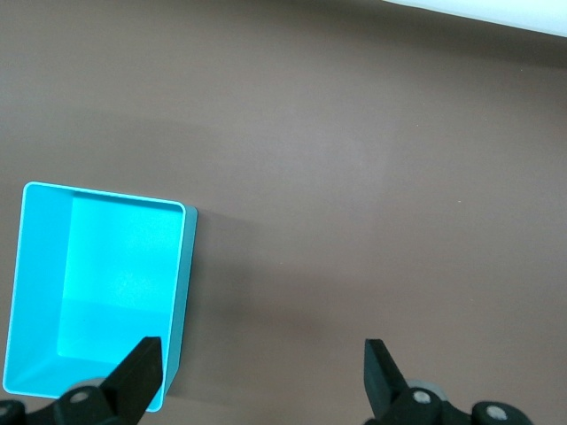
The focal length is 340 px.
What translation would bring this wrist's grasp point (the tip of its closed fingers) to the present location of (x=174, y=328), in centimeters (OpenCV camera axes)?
(-16.8, 11.7, 38.0)

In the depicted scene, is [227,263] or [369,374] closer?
[369,374]

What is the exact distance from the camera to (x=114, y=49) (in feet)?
1.955

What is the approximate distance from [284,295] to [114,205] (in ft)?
1.122

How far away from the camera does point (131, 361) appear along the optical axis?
0.127 m

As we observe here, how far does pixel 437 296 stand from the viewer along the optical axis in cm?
61.2

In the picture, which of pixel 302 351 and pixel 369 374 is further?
pixel 302 351

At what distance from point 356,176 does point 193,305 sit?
37.0 cm

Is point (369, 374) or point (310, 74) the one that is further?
point (310, 74)

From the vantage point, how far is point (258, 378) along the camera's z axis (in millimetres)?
621

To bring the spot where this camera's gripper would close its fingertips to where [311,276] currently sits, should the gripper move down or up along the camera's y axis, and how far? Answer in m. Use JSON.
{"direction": "down", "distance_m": 0.045}

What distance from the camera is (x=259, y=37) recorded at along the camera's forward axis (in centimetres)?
59.3

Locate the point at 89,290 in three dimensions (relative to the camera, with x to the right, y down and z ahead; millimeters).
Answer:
(-353, 134, 613)

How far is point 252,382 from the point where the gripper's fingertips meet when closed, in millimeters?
519

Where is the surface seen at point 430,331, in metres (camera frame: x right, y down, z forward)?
(0.259, 0.208, 0.615)

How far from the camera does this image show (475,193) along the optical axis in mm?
604

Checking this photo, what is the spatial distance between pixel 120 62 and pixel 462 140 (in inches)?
24.23

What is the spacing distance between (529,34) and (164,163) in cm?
67.3

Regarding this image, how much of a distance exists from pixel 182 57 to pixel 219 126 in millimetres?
135

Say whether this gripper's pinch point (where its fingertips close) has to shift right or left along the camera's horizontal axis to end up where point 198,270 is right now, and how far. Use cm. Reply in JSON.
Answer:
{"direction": "left", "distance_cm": 14.6}

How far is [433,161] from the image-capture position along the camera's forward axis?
1.974 feet

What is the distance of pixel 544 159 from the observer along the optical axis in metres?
0.600

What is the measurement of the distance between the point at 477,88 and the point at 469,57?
0.057m

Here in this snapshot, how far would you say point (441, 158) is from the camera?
23.67 inches

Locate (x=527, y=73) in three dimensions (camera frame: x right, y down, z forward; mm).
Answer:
(421, -249, 593)
